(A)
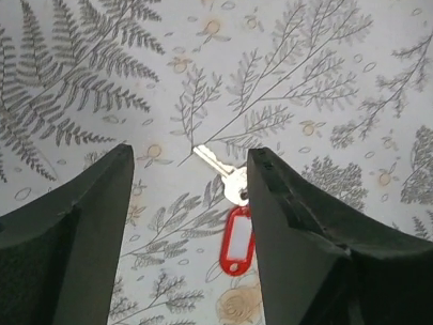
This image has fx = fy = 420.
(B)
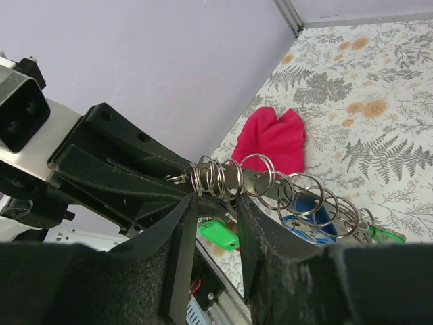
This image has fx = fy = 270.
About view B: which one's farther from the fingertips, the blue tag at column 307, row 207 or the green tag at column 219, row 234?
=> green tag
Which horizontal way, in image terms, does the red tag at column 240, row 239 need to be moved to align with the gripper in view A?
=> left
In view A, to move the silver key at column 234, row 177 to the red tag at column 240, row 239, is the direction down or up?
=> down
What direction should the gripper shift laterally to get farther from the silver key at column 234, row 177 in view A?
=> left
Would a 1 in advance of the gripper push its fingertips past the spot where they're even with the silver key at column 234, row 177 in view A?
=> No.
